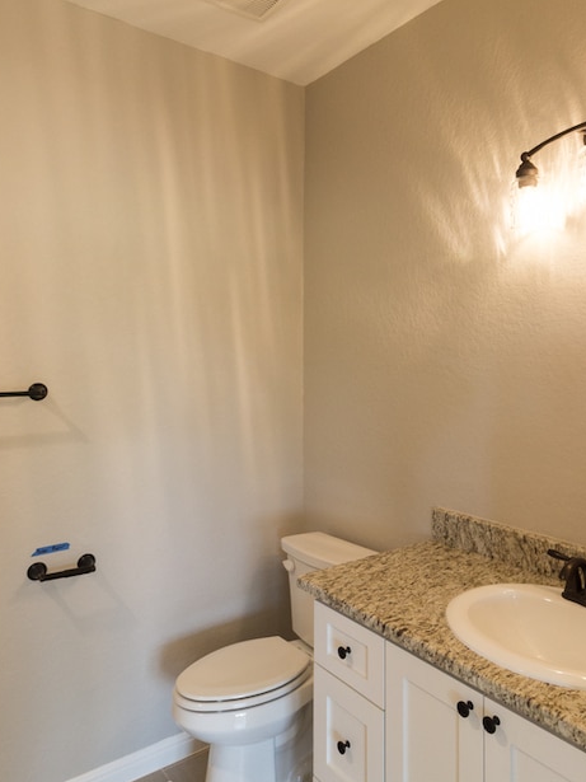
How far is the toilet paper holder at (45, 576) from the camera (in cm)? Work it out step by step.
Endpoints: (26, 574), (96, 563)
Real size ≈ 22.4 cm
Apparent size = √((96 − 26)² + (574 − 563)²) = 71 px
Focal length ≈ 570 px
Depth = focal length × real size ÷ apparent size = 570 × 22.4 ÷ 71 = 179.8 cm
